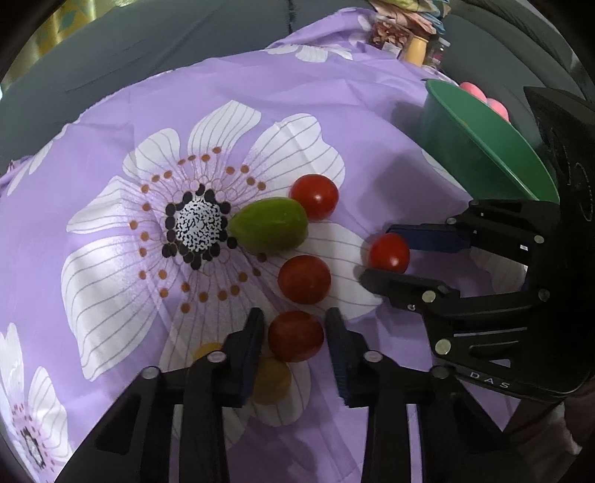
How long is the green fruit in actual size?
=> Around 4.6 centimeters
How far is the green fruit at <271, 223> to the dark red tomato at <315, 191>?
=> Around 3.8 centimeters
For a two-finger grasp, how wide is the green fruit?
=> Around 3.0 centimeters
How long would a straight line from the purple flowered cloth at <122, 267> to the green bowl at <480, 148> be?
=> Around 25.9 centimeters
